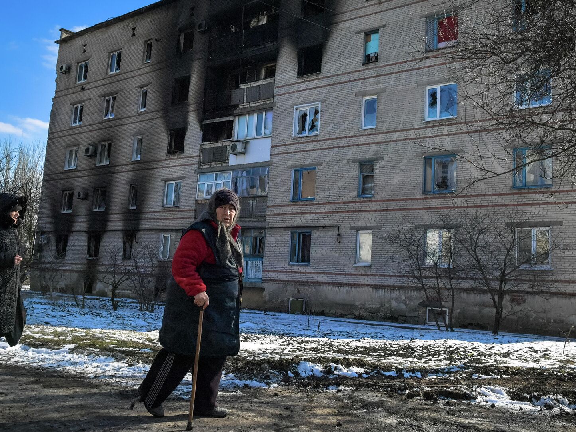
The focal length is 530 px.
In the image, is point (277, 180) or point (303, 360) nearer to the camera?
point (303, 360)

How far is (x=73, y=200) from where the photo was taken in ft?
102

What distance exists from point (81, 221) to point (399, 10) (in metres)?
20.1

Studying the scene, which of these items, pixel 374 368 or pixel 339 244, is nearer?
pixel 374 368

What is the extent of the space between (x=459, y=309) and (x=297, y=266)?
6.82m

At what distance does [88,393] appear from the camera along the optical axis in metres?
5.03

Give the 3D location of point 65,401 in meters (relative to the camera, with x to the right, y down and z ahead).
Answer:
(-1.87, 1.57, 4.65)

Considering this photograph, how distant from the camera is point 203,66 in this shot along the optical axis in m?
26.3

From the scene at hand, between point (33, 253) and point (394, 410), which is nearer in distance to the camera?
point (394, 410)

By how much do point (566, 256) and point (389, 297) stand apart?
5955 mm

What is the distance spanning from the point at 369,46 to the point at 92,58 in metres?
18.6

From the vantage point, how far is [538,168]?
1599 cm

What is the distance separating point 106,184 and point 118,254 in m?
4.05

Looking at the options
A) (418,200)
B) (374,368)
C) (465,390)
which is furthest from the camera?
(418,200)

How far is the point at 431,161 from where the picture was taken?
1832 cm

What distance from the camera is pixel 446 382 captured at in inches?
231

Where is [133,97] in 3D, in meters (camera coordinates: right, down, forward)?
(-8.19, -6.33, 29.14)

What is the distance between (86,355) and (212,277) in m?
3.71

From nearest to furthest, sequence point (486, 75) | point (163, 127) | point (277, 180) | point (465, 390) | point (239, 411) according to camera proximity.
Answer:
point (239, 411)
point (465, 390)
point (486, 75)
point (277, 180)
point (163, 127)

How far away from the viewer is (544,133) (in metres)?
7.98

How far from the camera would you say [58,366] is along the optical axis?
21.5ft

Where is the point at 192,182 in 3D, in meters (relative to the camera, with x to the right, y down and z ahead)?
(-4.47, -1.57, 25.54)

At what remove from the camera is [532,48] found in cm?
735
